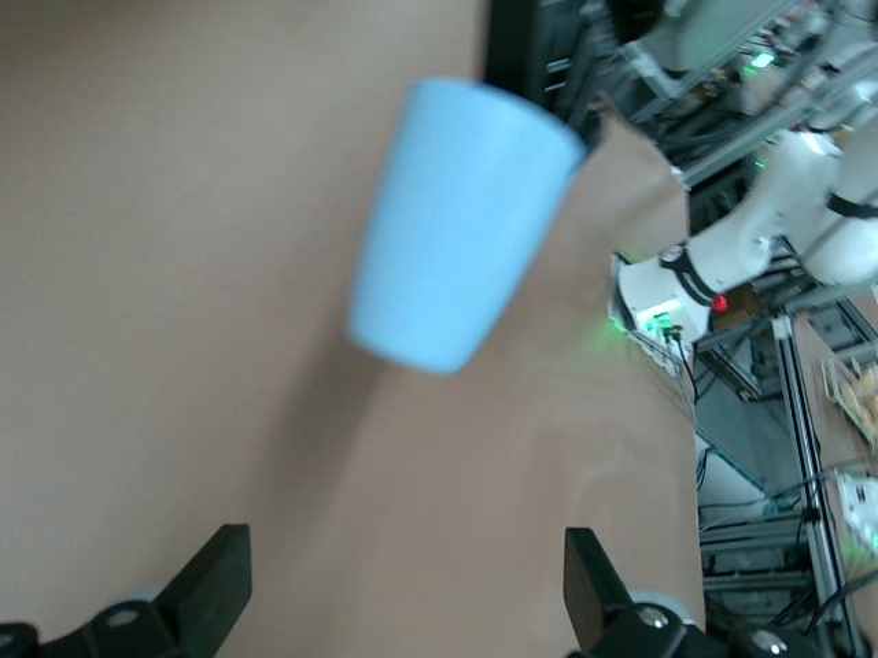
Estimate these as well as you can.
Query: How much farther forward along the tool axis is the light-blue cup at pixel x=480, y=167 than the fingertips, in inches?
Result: 4.9 in
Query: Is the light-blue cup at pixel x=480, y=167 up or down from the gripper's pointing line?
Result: up
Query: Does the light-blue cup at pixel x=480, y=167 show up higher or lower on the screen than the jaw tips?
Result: higher
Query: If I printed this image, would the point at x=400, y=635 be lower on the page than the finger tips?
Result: yes
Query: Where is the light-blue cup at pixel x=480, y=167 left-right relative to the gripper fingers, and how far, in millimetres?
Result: right by 30 mm
